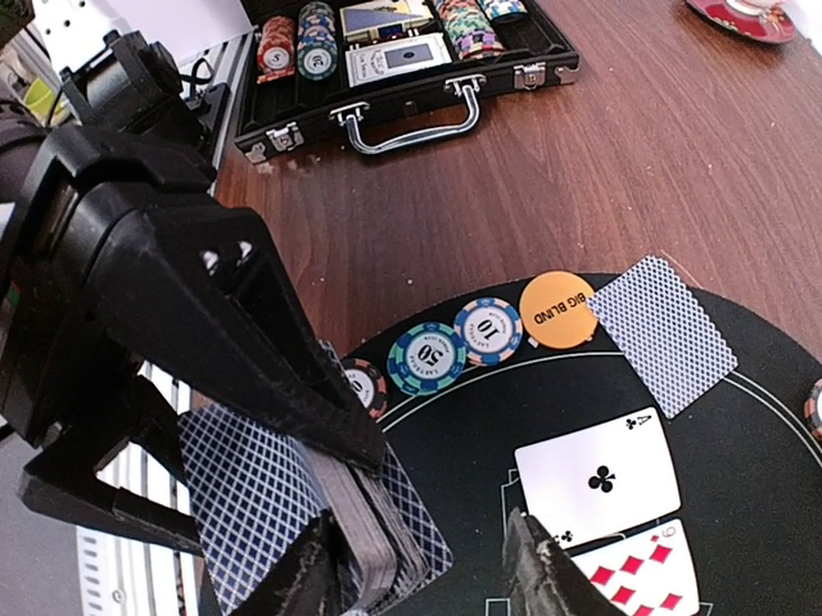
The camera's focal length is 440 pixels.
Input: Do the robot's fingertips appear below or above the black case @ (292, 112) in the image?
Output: Below.
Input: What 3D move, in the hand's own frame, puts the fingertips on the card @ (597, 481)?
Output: 9.6 cm right, 8.5 cm down, 9.1 cm forward.
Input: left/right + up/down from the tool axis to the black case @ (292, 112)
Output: 10.4 cm left, 10.1 cm up.
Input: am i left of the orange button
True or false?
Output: True.
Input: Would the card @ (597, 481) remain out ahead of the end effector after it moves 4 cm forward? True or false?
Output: True.
